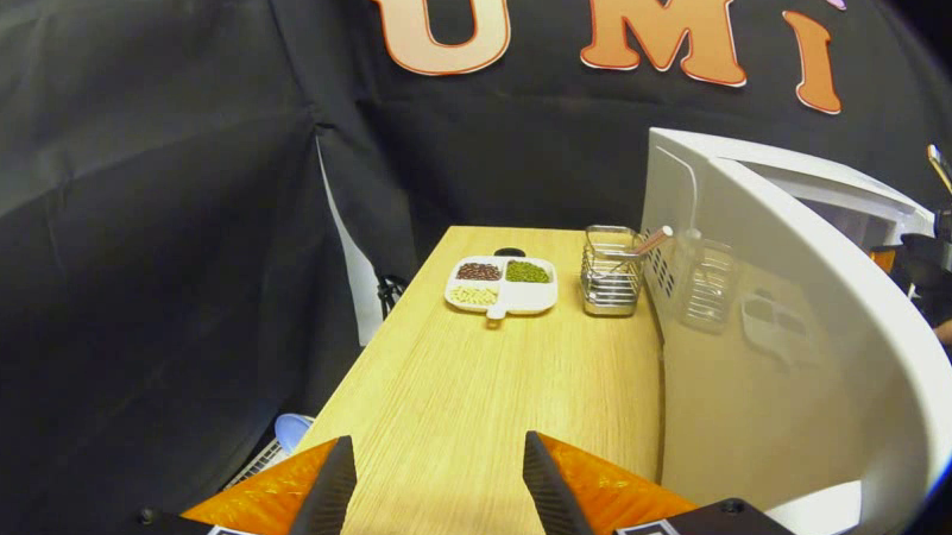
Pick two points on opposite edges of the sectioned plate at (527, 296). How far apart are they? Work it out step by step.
Actual span ~ 17.2 cm
Opposite edges: (447, 283), (557, 287)
Span in the image = sqrt((557 - 447)**2 + (287 - 283)**2) = 110 px
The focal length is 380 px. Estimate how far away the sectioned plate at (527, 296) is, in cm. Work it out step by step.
Distance from the camera = focal length * actual span / span in the image = 380 * 17.2 / 110 = 59.4 cm
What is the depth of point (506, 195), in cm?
90.2
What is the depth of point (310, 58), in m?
0.80
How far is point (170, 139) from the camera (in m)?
0.53
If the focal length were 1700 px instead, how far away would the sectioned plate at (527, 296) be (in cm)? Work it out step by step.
Distance from the camera = focal length * actual span / span in the image = 1700 * 17.2 / 110 = 265.8 cm
